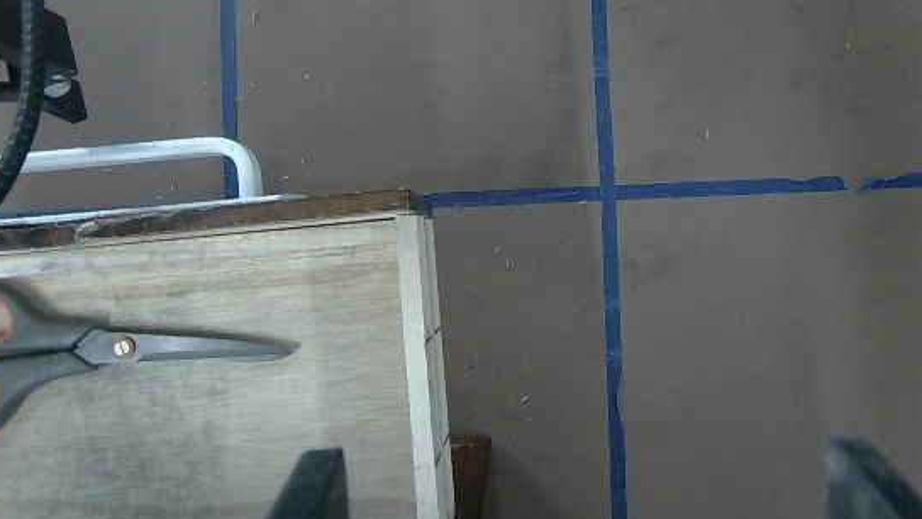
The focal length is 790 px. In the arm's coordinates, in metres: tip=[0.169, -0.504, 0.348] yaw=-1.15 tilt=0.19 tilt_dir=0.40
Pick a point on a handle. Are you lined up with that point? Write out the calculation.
Handle: pixel (7, 379)
Spot straight below the gripper: (545, 315)
Error right in the image ≈ -0.231 m
Error up in the image ≈ -0.007 m
Image right, in the arm's axes = (cos(yaw), sin(yaw)) = (cos(-1.15), sin(-1.15)) = (0.408, -0.913)
Image up, in the arm's axes = (-sin(yaw), cos(yaw)) = (0.913, 0.408)
Move = error right · image right + error up · image up = -0.231 · (0.408, -0.913) + (-0.007) · (0.913, 0.408) = (-0.101, 0.208) m
New position = tip + move = (0.169, -0.504) + (-0.101, 0.208) = (0.068, -0.296) m
Length of the move = √((-0.101)² + 0.208²) = 0.231 m
Lined up (within 0.02 m)? 0.231 ≥ 0.02, so no
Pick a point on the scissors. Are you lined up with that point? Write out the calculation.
Scissors: pixel (27, 350)
Spot straight below the gripper: (545, 315)
Error right in the image ≈ -0.225 m
Error up in the image ≈ 0.004 m
Image right, in the arm's axes = (cos(yaw), sin(yaw)) = (cos(-1.15), sin(-1.15)) = (0.408, -0.913)
Image up, in the arm's axes = (-sin(yaw), cos(yaw)) = (0.913, 0.408)
Move = error right · image right + error up · image up = -0.225 · (0.408, -0.913) + 0.004 · (0.913, 0.408) = (-0.088, 0.207) m
New position = tip + move = (0.169, -0.504) + (-0.088, 0.207) = (0.081, -0.297) m
Length of the move = √((-0.088)² + 0.207²) = 0.225 m
Lined up (within 0.02 m)? 0.225 ≥ 0.02, so no
